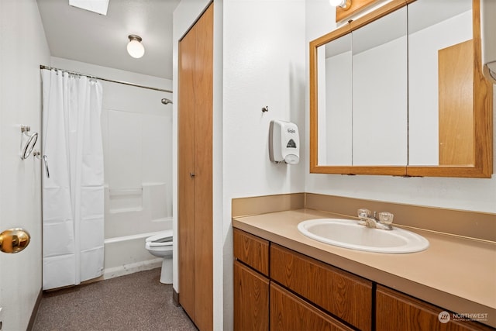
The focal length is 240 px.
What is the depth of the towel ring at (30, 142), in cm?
144.8
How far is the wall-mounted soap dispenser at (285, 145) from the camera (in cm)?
149.6
